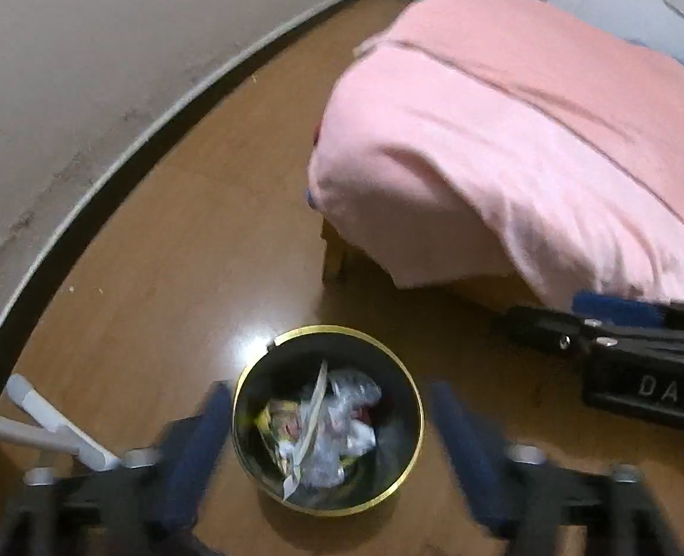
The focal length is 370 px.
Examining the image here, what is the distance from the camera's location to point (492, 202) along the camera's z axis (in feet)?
1.23

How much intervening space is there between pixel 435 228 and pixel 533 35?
0.93 meters

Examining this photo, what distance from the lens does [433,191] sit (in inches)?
15.24

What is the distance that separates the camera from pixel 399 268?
0.51 meters

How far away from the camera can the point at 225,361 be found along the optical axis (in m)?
0.69

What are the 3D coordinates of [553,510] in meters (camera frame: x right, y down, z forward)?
(0.056, 0.059, 0.069)

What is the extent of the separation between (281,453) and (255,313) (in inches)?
12.12

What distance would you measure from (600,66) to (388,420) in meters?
1.27

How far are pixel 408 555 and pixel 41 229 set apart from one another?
3.375 ft

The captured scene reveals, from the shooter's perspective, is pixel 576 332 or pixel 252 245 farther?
pixel 252 245

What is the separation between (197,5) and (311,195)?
0.78 m

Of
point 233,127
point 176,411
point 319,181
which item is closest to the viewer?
point 319,181

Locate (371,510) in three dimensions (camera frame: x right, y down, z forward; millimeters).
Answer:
(60, 440, 591)

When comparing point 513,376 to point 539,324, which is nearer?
point 539,324

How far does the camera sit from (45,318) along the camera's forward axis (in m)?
0.66

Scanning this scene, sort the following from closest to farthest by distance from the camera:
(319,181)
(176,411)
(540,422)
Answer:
1. (319,181)
2. (176,411)
3. (540,422)

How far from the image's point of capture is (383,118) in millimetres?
412

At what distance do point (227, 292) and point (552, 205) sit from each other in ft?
2.11

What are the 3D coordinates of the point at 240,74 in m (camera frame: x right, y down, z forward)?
(-0.351, -0.722, 1.114)

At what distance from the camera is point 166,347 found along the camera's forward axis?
0.69 metres

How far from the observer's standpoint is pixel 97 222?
771 mm

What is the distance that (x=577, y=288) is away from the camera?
0.41 metres

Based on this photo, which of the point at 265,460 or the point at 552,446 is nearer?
the point at 265,460
